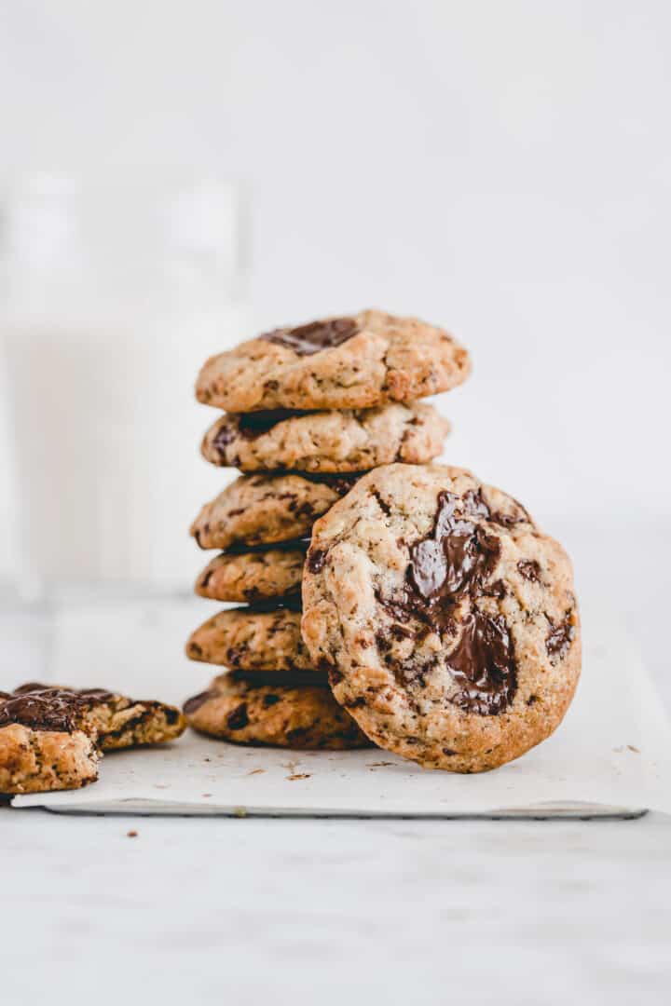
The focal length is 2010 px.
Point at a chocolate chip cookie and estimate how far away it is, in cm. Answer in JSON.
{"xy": [442, 616], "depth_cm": 52.2}
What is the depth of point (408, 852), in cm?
47.1
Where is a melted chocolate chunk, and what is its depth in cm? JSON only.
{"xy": [441, 596], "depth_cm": 52.5}
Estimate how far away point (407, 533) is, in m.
0.527
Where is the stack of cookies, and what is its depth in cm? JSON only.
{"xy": [287, 489], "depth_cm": 54.7}
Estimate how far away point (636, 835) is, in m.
0.482
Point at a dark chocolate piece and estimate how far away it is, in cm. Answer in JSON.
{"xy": [484, 665], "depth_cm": 52.2}
